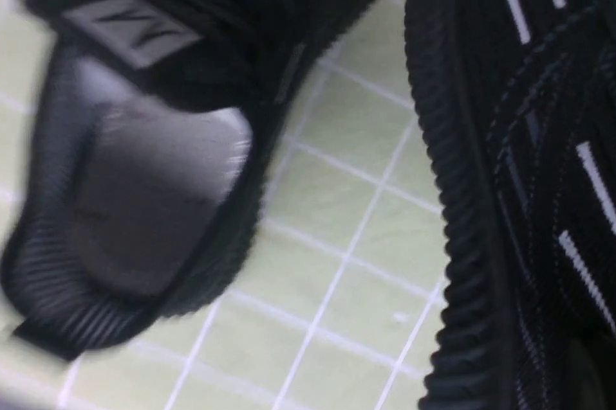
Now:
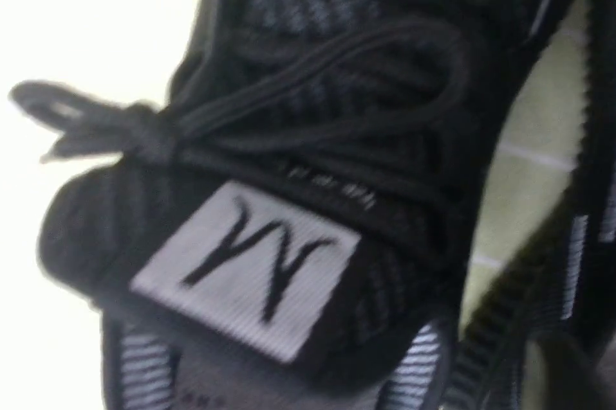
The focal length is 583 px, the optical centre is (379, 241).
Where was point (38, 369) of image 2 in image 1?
out of view
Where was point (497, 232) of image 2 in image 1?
[331, 143]
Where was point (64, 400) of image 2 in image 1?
out of view
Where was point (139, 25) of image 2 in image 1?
out of view
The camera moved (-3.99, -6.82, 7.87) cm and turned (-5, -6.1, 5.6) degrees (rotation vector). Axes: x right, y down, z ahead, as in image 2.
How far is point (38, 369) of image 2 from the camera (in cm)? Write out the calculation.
Same point in image 1: out of view, so can't triangulate
Depth by eye ≈ 21.5 cm
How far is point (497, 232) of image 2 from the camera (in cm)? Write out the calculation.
Same point in image 1: (331, 143)
Lens distortion: small
With the camera's turn undone = (331, 143) rotated by (5, 6.1, -5.6) degrees = (381, 93)
Parallax in y = 93 - 232 = -139 px
Pixels from centre = 93 - 241 = -148 px
Depth = (focal length × move down - pixels from centre × move ahead) / parallax = (583 × (-6.82) - (-148) × 7.87) / (-139) = (-3976.06 - (-1164.76)) / (-139) = -2811.3 / (-139) = 20.2 cm
